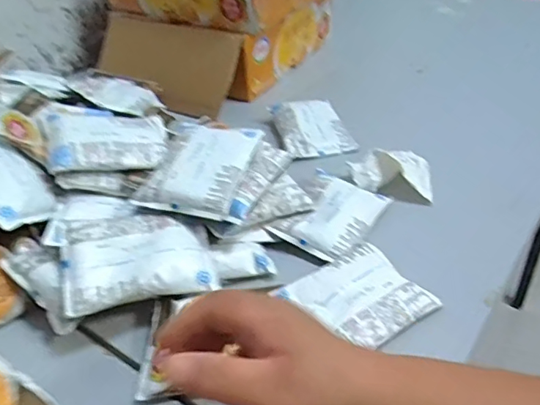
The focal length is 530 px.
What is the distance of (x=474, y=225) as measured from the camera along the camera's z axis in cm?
169.0

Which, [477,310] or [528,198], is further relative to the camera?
[477,310]

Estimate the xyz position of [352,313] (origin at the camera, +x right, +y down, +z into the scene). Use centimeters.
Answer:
(7.2, 9.7, 46.4)

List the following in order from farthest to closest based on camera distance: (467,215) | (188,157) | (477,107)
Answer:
(467,215) > (477,107) > (188,157)

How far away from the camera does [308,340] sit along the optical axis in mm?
306

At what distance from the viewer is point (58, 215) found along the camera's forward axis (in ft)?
1.72

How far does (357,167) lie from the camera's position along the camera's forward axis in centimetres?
64.5

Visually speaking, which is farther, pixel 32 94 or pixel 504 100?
pixel 504 100

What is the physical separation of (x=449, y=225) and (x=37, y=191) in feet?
4.77

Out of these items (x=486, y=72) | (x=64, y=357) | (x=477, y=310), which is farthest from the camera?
(x=477, y=310)

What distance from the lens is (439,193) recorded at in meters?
1.66

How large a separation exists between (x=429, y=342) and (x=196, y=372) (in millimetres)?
1851

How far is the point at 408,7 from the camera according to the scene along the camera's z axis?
3.964 ft

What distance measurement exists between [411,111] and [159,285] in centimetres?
116.4

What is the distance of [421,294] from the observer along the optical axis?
0.48 m

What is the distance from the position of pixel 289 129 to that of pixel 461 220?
1.14 meters

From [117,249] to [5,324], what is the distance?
12.1 centimetres

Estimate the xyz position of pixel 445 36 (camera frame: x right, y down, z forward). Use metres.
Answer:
(0.408, -0.386, 1.204)

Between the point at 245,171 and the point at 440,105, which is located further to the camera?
the point at 440,105

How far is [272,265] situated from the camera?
20.86 inches

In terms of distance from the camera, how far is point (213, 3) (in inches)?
31.07

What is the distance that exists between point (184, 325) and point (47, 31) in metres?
0.76

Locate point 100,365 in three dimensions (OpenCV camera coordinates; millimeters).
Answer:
(-142, 137, 458)
